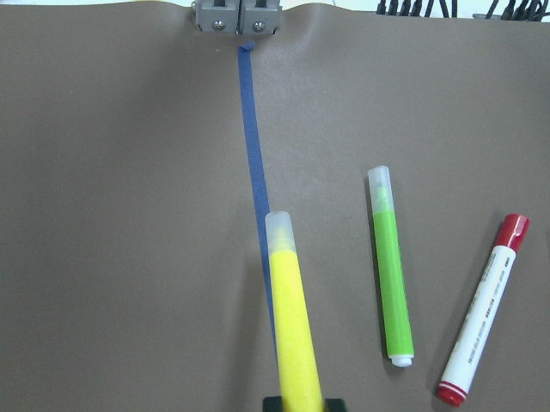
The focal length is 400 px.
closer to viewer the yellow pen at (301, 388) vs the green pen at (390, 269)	The yellow pen.
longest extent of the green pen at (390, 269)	14cm.
